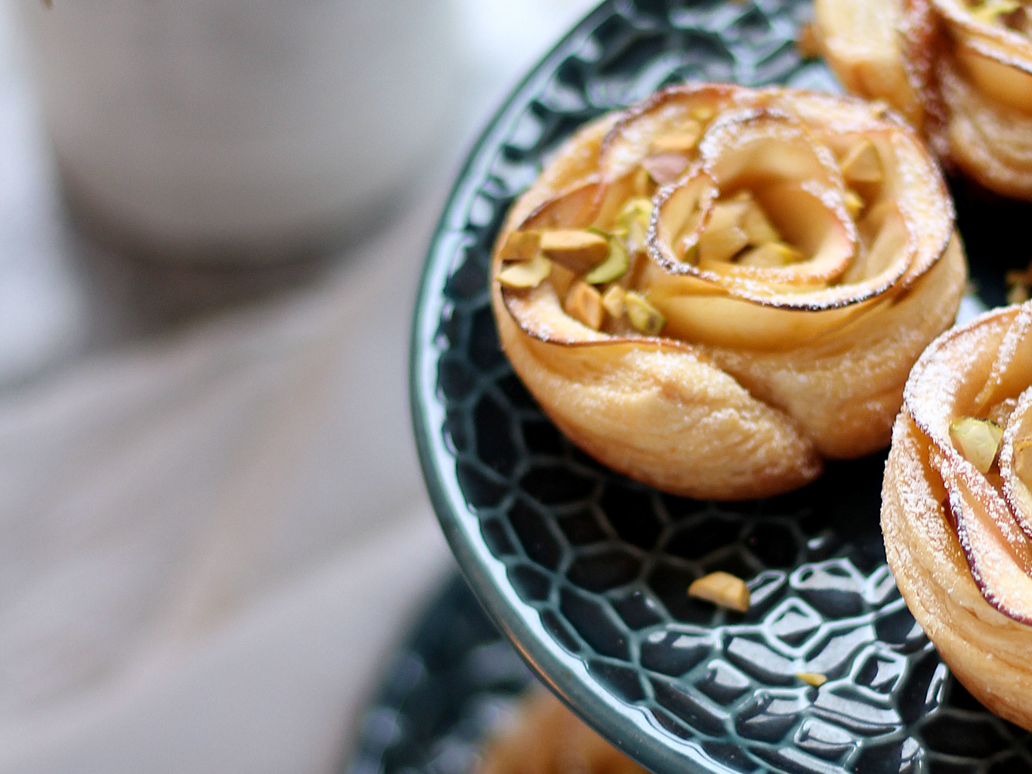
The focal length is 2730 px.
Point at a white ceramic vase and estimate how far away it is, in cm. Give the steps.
Pixel: (233, 75)
Opposite edges: (23, 12), (451, 134)
Apparent size = sqrt((451 - 23)^2 + (134 - 12)^2) = 445 px
Physical size: about 10.3 cm
Depth = focal length * physical size / apparent size = 2730 * 10.3 / 445 = 63.2 cm
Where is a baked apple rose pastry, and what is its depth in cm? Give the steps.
Pixel: (729, 285)
Opposite edges: (504, 348), (951, 219)
Apparent size = sqrt((951 - 504)^2 + (348 - 219)^2) = 465 px
Physical size: about 7.4 cm
Depth = focal length * physical size / apparent size = 2730 * 7.4 / 465 = 43.4 cm
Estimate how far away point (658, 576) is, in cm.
43.4
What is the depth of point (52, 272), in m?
0.718
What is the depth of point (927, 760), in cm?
40.7
